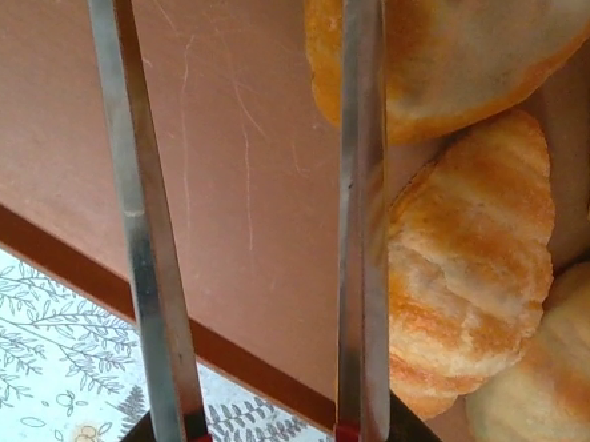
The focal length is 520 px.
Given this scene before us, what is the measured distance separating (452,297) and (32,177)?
6.01 inches

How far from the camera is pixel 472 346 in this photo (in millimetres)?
171

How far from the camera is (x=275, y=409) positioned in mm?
232

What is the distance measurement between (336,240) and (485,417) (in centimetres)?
9.7

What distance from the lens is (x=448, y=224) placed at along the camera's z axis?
0.570 feet

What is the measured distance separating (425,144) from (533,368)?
9.5 cm

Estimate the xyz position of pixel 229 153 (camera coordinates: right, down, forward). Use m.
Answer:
(-0.024, -0.024, 0.190)

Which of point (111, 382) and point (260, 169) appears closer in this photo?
point (260, 169)

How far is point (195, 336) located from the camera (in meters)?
0.208

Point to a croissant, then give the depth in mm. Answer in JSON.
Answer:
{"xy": [469, 234], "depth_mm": 172}

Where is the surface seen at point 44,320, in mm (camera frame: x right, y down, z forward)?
(-103, 41, 205)

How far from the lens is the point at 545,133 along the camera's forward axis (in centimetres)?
20.3

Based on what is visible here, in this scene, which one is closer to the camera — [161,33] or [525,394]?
[161,33]

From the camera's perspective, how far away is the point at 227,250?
0.202 meters

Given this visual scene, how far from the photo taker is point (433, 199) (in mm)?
180

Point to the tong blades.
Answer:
(123, 181)

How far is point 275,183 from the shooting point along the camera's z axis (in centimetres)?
19.5

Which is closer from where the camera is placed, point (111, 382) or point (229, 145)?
point (229, 145)

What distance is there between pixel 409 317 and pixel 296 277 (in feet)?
0.173
